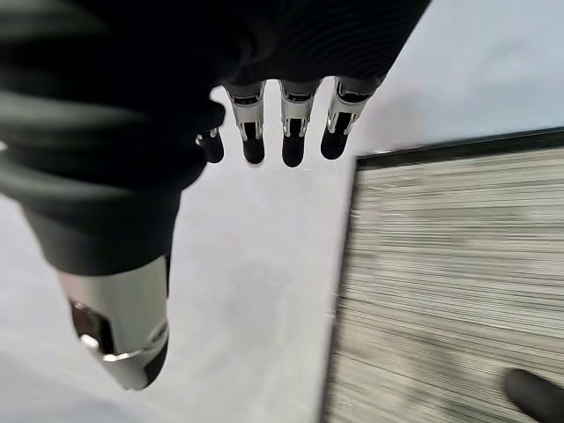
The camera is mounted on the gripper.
[INFO] the spot at (430, 338) camera depth (inches): 21.4
[INFO] distance between the spot at (434, 169) and the spot at (430, 338) (inches): 14.8
[INFO] the spot at (426, 121) depth (from camera) (inches): 22.6
[INFO] greater camera distance (the spot at (503, 19), the spot at (436, 398)): spot at (436, 398)
[INFO] shallower of the spot at (434, 169) and the spot at (115, 345): spot at (115, 345)
[INFO] real distance the spot at (115, 345) to the spot at (426, 121) (inches): 26.2
[INFO] measured depth of the spot at (338, 166) (inches): 25.0
